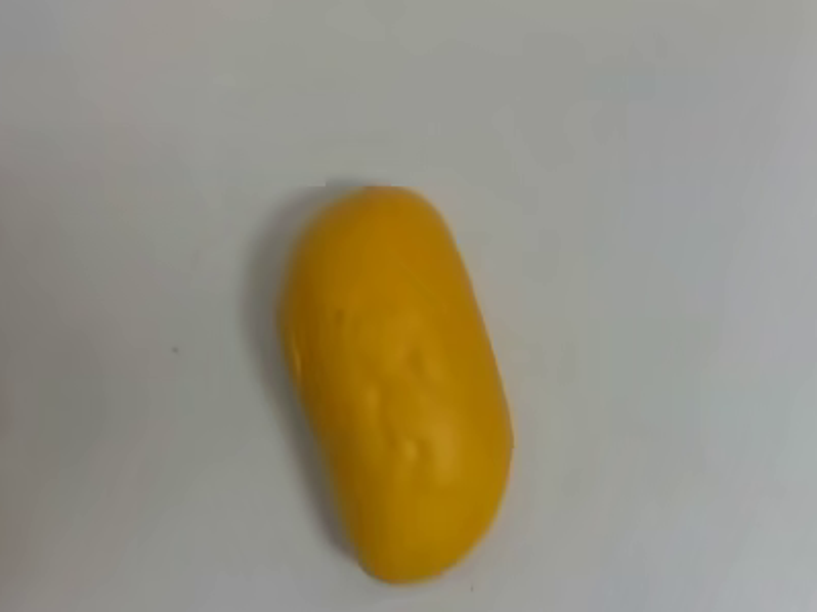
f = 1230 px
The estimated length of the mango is 114 millimetres.
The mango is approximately 58 millimetres in width.
